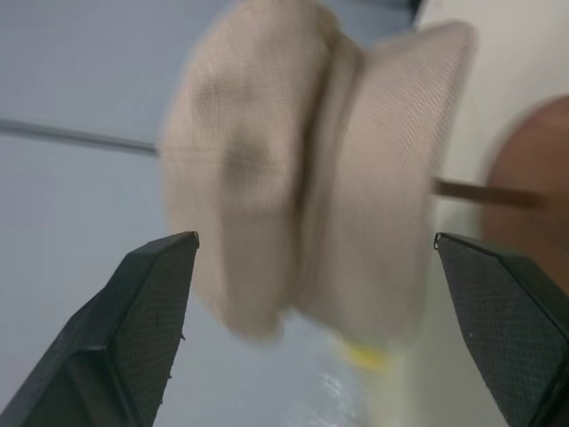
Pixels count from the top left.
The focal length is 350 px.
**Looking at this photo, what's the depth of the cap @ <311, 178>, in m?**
Around 0.148 metres

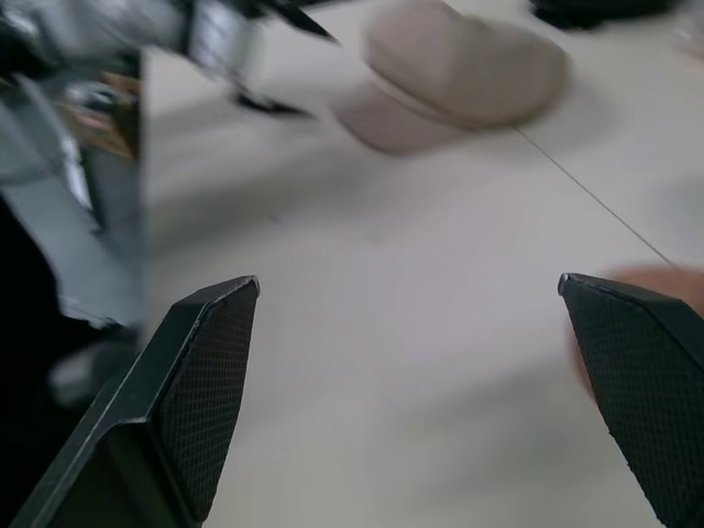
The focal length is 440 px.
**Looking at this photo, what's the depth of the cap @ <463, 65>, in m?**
Around 0.409 metres

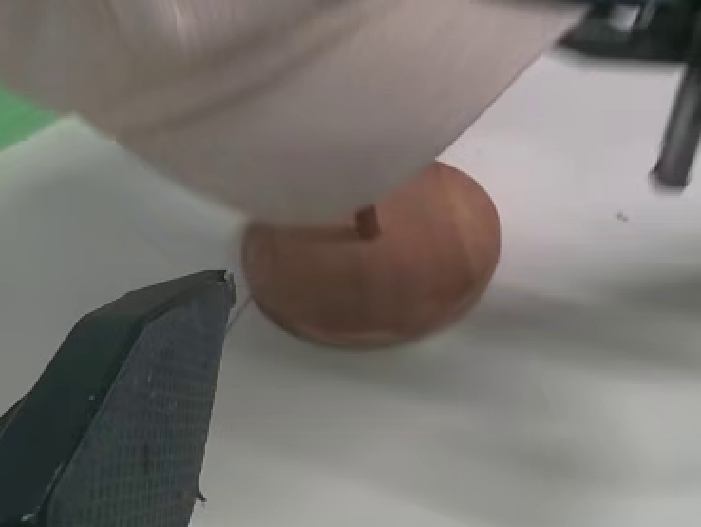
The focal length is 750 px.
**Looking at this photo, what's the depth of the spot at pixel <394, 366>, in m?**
Around 0.333 metres

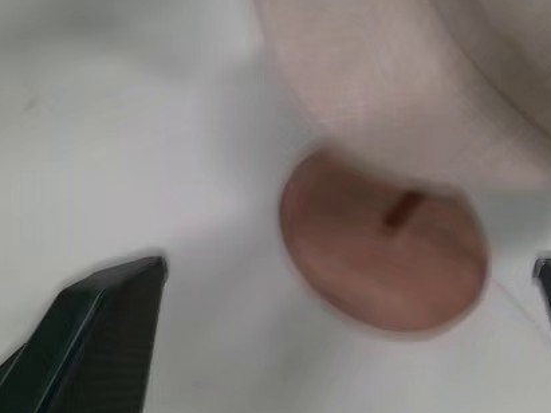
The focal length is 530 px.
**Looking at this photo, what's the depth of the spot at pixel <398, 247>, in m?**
Around 0.318 metres

